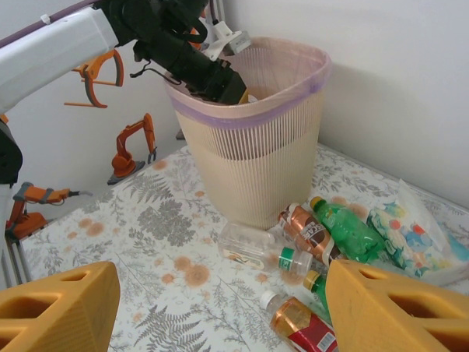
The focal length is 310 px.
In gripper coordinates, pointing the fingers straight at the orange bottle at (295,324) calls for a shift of 10.2 cm to the right and 31.1 cm down.
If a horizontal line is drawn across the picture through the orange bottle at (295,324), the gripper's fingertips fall above it.
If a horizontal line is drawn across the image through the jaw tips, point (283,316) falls below it.
